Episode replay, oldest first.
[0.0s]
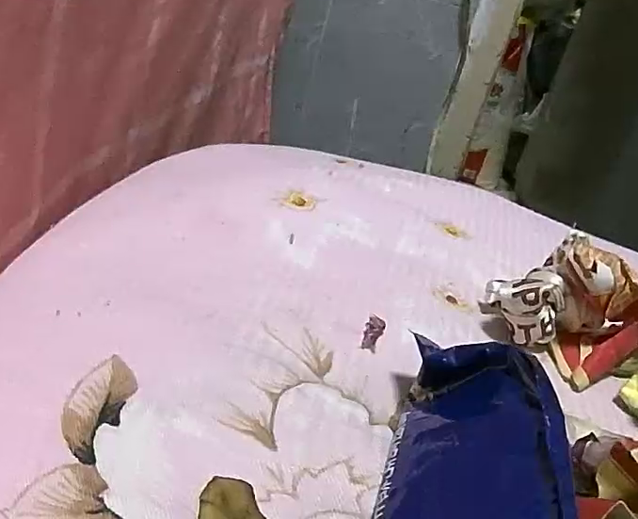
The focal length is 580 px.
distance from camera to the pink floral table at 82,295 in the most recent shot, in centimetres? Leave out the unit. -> 17.7
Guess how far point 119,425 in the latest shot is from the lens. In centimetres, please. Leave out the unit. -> 13.1
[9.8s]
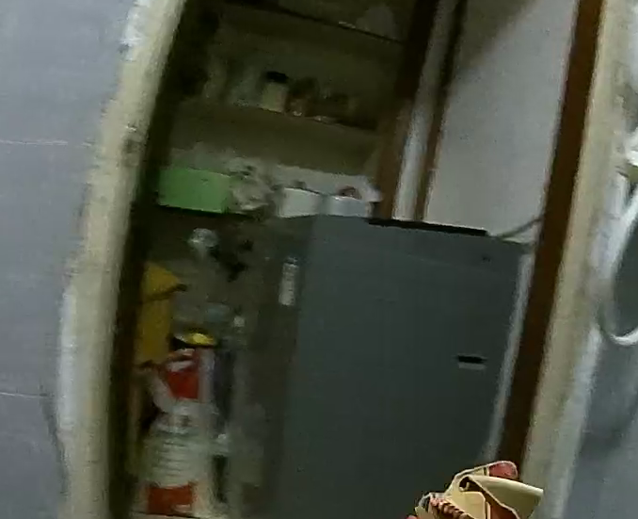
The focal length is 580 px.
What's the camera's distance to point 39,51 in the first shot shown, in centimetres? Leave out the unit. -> 19.5
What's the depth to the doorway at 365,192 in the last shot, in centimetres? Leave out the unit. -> 207.4
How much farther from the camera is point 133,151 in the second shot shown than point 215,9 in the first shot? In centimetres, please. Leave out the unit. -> 34.0
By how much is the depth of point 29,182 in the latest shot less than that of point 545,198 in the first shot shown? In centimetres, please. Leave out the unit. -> 67.6
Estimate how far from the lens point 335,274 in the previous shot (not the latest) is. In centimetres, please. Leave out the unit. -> 20.3
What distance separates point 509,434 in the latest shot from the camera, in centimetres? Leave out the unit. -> 92.9
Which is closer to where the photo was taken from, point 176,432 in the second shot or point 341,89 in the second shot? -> point 176,432 in the second shot
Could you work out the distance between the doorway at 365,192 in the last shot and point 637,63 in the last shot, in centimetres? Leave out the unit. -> 132.6
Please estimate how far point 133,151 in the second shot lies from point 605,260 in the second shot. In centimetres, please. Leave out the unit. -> 63.3
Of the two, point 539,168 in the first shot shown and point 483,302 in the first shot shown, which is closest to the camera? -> point 483,302 in the first shot shown
